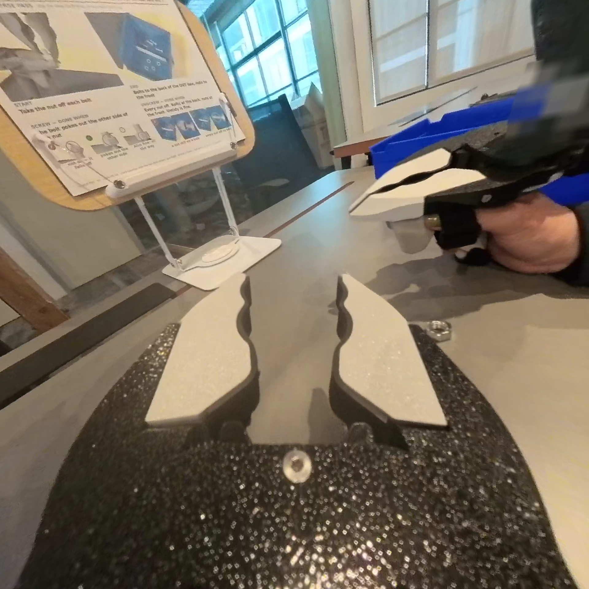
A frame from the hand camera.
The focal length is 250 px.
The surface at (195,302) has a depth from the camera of 35.9 cm.
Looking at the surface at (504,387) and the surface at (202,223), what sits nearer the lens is the surface at (504,387).
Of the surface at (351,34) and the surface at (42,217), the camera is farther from the surface at (351,34).
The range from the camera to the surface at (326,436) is 15.9 cm.
